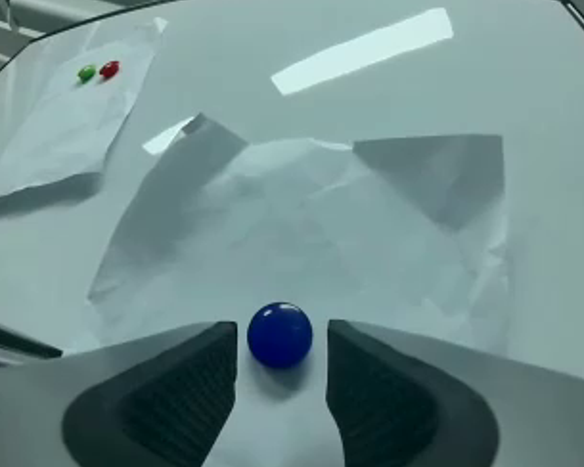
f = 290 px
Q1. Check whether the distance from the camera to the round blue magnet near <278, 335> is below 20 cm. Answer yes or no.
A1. yes

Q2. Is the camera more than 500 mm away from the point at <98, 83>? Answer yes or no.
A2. no

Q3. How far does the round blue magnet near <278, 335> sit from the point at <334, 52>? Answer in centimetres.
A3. 23.6 cm

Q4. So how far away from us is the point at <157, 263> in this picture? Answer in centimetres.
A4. 15.9 cm

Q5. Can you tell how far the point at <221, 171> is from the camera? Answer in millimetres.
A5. 178 mm

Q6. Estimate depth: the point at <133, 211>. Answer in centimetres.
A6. 17.9 cm

